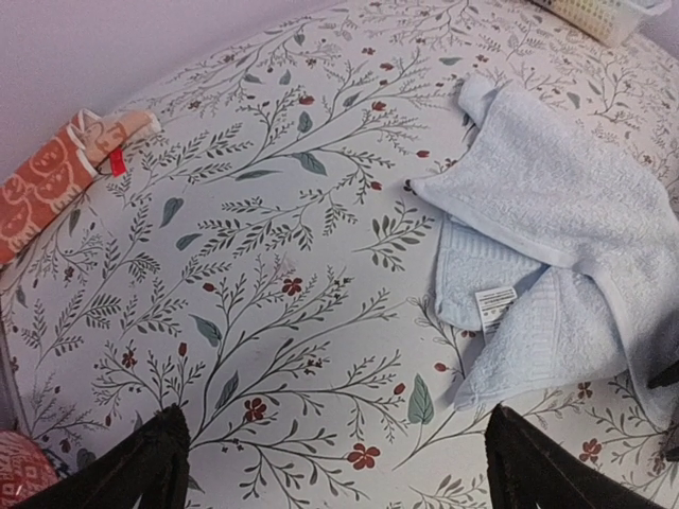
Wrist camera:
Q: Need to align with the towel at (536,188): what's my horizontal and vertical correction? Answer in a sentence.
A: Depth aside, aligning with the towel at (536,188) needs a move of 16.3 cm to the right and 1.9 cm up.
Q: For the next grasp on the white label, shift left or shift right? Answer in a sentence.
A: The lateral correction needed for the white label is to the right.
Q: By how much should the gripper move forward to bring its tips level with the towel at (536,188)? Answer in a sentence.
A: Only counting the approach direction, the towel at (536,188) is forward of the fingertip plane by 19.7 cm.
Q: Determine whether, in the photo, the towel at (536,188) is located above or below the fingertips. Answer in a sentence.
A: The towel at (536,188) appears above the fingertips in the photo.
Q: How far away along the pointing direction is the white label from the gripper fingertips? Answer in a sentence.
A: The forward offset of the white label from the gripper's fingertips along the gripper's pointing direction is 12.7 cm.
